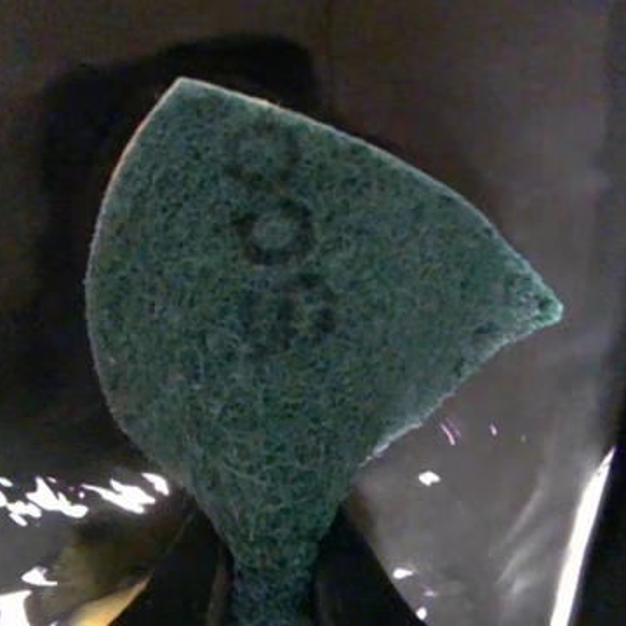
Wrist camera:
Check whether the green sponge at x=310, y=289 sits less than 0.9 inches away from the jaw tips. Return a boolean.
false

